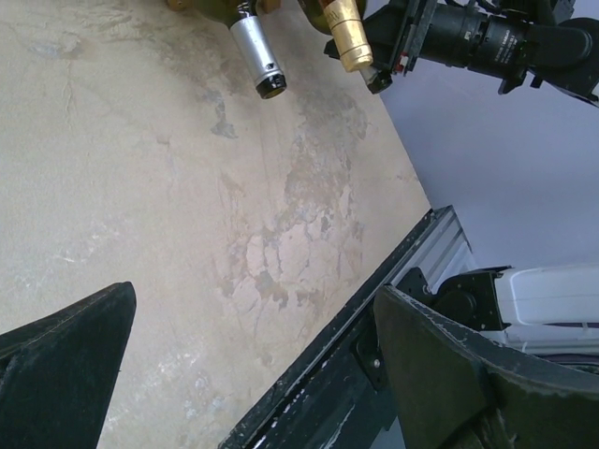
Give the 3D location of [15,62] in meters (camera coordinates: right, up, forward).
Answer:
(-0.219, 0.125, 0.295)

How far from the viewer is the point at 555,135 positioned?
61.9 centimetres

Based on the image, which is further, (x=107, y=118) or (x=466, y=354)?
(x=107, y=118)

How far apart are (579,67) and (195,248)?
386mm

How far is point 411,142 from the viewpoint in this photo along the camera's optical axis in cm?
75.0

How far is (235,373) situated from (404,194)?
0.42 metres

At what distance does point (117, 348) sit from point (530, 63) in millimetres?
439

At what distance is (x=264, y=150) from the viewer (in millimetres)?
463

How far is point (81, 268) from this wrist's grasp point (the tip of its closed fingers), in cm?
20.9

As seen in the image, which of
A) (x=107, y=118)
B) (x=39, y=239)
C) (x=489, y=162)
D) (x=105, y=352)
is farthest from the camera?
(x=489, y=162)

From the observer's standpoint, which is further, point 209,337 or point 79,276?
point 209,337

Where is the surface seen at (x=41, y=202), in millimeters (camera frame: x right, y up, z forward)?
(-191, 16, 286)

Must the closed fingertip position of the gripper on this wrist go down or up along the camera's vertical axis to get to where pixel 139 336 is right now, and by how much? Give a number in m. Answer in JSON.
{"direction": "down", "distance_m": 0.064}

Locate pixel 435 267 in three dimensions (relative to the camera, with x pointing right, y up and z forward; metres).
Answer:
(0.220, -0.069, 0.671)

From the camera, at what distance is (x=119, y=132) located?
0.34 meters

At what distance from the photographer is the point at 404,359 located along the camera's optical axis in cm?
11.7

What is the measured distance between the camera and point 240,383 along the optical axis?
369 millimetres

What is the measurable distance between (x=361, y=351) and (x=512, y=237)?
0.40 m

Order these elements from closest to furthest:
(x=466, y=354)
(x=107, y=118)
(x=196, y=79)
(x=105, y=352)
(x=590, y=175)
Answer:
(x=466, y=354)
(x=105, y=352)
(x=107, y=118)
(x=196, y=79)
(x=590, y=175)

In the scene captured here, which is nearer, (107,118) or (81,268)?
(81,268)

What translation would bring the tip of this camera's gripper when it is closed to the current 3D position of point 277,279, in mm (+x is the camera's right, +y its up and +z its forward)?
(-7, -33, 284)

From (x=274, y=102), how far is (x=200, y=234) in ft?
0.68

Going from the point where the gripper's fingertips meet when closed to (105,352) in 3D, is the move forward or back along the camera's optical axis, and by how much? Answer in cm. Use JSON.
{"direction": "back", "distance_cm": 3.0}

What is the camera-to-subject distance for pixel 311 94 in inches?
21.69

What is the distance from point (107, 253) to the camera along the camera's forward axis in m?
0.31

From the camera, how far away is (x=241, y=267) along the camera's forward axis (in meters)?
0.40
